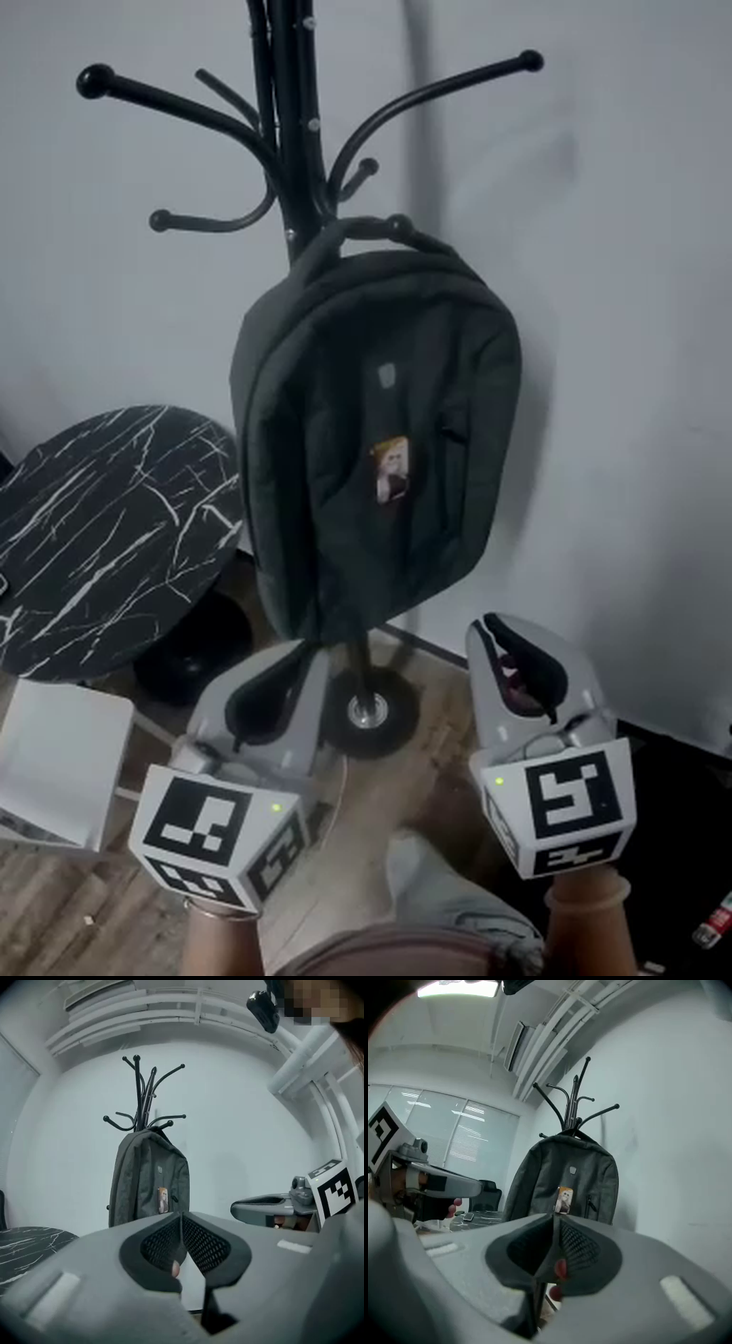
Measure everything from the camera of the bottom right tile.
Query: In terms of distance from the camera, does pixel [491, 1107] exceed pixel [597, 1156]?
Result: yes
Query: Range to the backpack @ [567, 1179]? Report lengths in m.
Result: 0.31
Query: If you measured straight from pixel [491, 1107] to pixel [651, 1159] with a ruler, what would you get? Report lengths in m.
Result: 2.55
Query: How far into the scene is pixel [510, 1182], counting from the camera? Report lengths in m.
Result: 1.95
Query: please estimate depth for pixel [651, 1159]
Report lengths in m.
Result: 0.33
